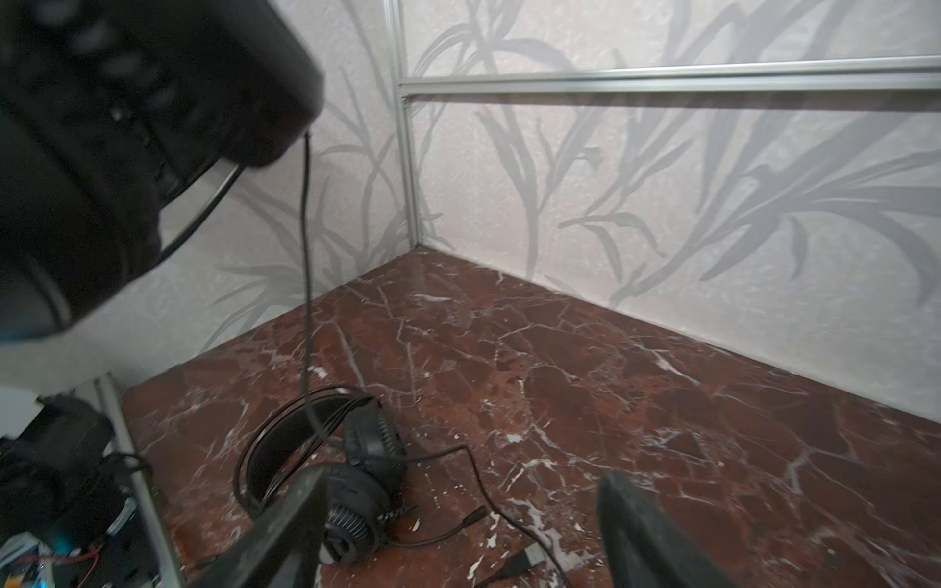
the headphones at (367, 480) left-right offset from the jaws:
Left by 8.5 centimetres.
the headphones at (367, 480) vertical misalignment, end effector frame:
Down by 20.7 centimetres.
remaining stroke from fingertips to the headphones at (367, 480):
15.1 centimetres.
